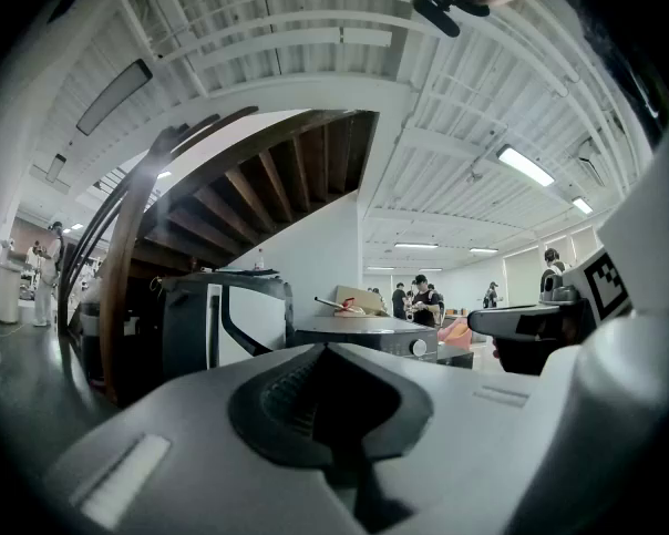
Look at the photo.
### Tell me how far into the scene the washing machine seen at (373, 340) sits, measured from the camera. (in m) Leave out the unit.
0.61

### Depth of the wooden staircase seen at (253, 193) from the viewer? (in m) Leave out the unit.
1.38

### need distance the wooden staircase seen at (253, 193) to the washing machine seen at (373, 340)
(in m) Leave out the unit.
1.54

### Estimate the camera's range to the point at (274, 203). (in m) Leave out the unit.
1.66

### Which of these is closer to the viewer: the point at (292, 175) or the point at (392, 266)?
point at (292, 175)

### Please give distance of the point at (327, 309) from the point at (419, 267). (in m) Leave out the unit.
4.28

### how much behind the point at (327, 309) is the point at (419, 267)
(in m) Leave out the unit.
3.13

